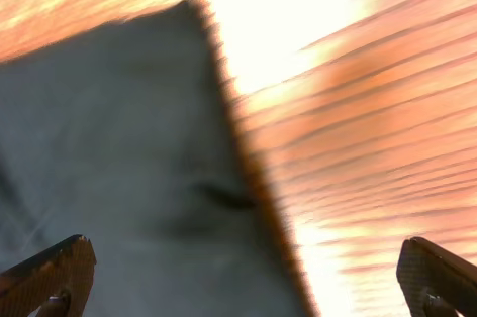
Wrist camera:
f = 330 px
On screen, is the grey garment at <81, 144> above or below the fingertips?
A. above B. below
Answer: A.
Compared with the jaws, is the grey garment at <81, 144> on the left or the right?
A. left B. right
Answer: A.
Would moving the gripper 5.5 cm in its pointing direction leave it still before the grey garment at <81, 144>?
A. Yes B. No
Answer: A.
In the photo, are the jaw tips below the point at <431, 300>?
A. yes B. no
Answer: B.
